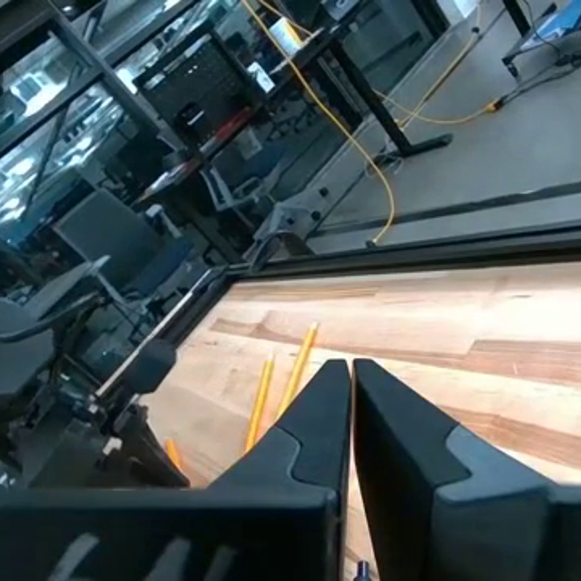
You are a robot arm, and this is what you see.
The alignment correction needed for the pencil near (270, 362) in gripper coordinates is 4.3 centimeters left and 19.6 centimeters down.
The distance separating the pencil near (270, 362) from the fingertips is 42.2 centimeters.
